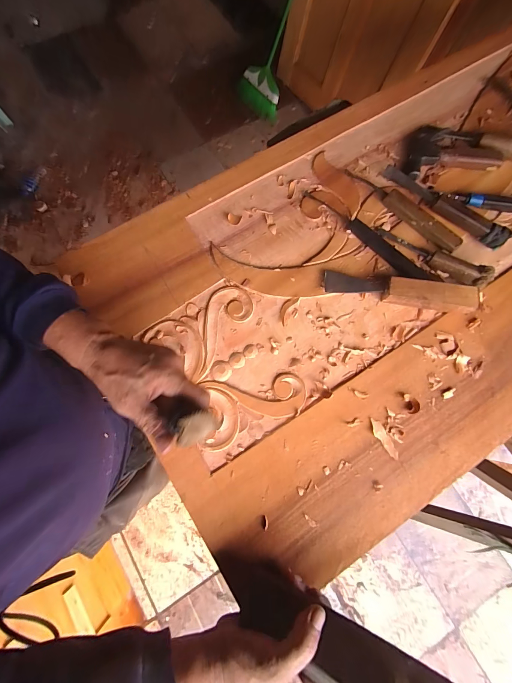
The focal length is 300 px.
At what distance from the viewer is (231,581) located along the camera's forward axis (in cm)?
37.2

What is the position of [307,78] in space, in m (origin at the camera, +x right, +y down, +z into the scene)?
(0.282, -1.457, 1.584)

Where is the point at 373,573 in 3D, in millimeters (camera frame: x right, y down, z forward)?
(439, 863, 1163)

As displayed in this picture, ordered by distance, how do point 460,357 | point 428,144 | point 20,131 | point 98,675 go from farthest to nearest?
point 20,131 → point 428,144 → point 460,357 → point 98,675

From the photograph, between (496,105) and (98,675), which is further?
(496,105)

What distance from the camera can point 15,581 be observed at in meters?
0.282

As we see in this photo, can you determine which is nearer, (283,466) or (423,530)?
(283,466)

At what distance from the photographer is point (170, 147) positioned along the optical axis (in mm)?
1652

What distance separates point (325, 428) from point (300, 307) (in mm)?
180

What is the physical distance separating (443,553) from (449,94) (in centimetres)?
146.8

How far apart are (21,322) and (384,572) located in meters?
1.427

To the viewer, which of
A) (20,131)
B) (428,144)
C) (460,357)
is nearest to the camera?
(460,357)

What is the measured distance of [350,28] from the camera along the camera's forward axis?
52.18 inches

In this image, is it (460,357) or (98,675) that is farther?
(460,357)

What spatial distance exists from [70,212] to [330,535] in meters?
1.768

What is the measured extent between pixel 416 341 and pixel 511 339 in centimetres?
14.1

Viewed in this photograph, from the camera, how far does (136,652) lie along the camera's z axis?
311mm

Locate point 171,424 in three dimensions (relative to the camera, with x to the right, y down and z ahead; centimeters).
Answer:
(-8.4, 8.1, 30.0)

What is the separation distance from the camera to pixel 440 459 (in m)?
0.414

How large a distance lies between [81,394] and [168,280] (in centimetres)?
20.3

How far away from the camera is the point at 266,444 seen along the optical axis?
41.5cm

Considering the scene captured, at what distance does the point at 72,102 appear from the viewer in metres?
1.646

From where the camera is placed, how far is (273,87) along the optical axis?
4.862 ft
